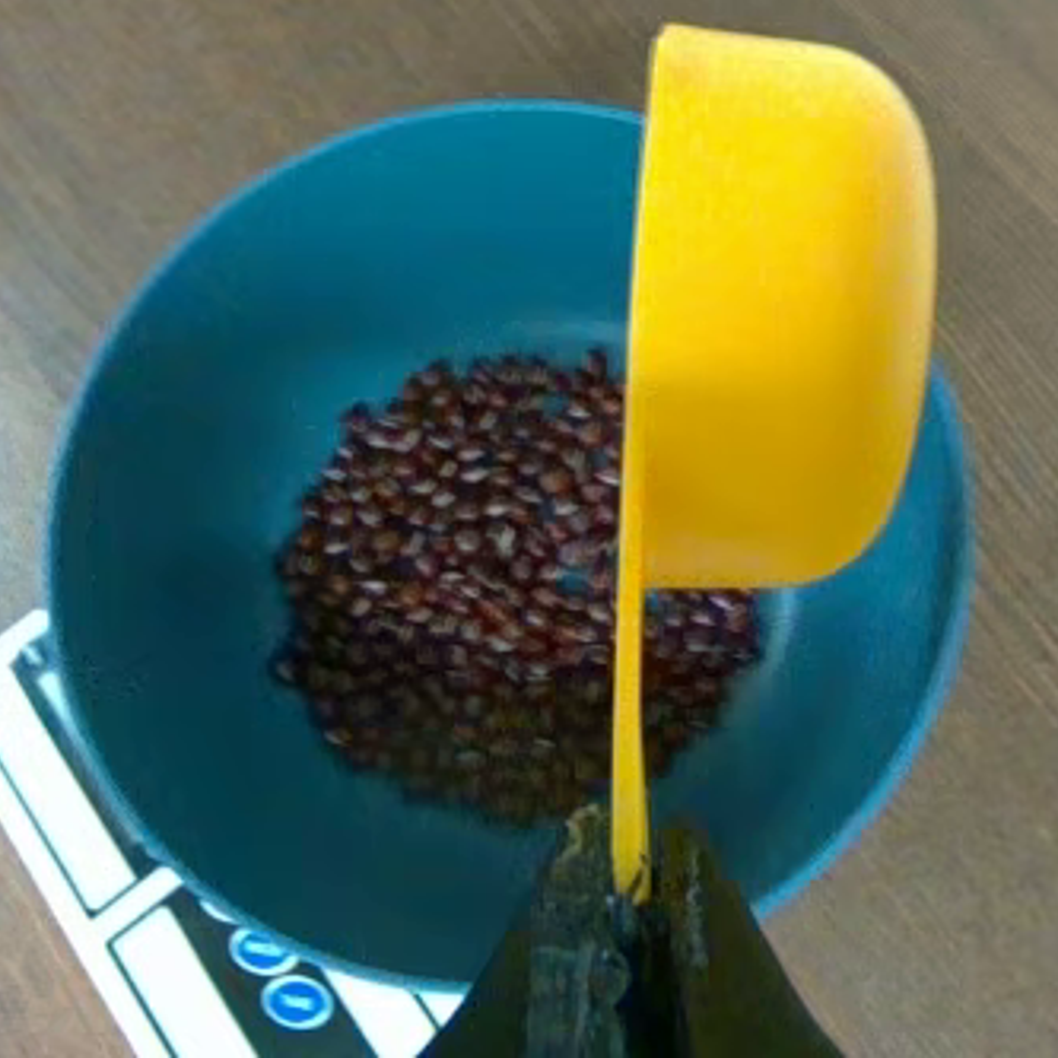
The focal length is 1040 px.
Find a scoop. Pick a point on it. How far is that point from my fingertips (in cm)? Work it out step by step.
Where the fingertips would meet: at (646, 862), depth ≈ 9.5 cm
Scoop: at (779, 290), depth ≈ 9.5 cm
Forward = object depth - fingertip depth = 9.5 - 9.5 = 0.0 cm
Right of the fingertips ≈ 1.2 cm
Down from the fingertips ≈ -5.3 cm
Total distance = √(forward² + right² + down²) = √(0.0² + 1.2² + (-5.3)²) = 5.4 cm
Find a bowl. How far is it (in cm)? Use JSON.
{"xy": [414, 249], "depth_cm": 23.6}
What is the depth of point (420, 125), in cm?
21.1
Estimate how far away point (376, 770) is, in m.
0.234
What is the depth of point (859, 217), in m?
0.096
